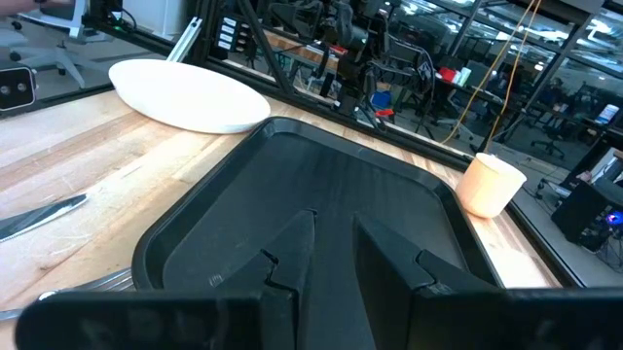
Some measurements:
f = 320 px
Prompt: distance from fingertips to the black tray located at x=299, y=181? Tell me briefly.
Response: roughly 0.329 m

